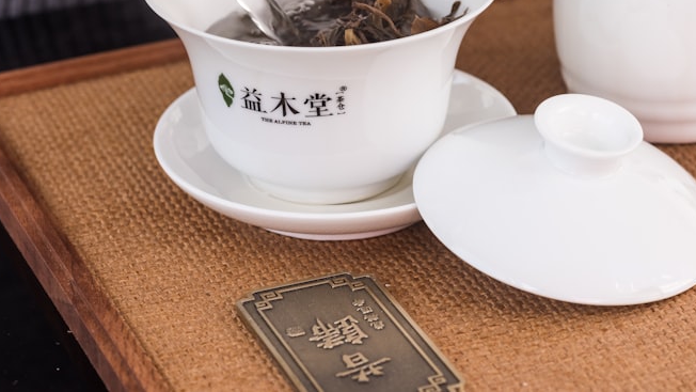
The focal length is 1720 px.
Question: Can you estimate how far the white gaiwan teacup seen at [325, 89] is from the spot at pixel [17, 108]? Measure in millimeters. Number only.
Answer: 143

Question: how far away is the gaiwan lid seen at [570, 205] from the white saucer seen at [304, 218]
Measure in millimeters. Number only.
Answer: 72

Question: Please report the distance between the lens and the white saucer seen at [304, 218]. Measure in millimeters. Number only.
Answer: 467

Question: From this vantage point, how far off is the white gaiwan teacup seen at [325, 89]? Measure in millimeters. Number only.
Answer: 464

